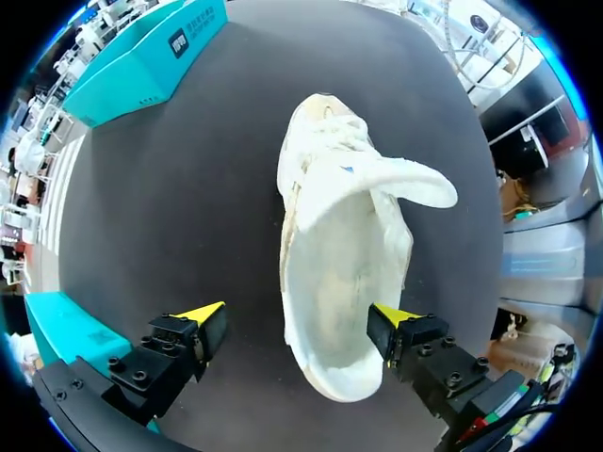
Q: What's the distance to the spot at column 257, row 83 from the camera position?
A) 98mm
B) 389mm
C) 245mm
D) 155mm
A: C)
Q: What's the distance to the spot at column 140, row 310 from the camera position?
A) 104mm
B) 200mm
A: B)
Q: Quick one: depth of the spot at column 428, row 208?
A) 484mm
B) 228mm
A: B)
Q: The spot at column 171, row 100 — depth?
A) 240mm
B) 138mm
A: A)
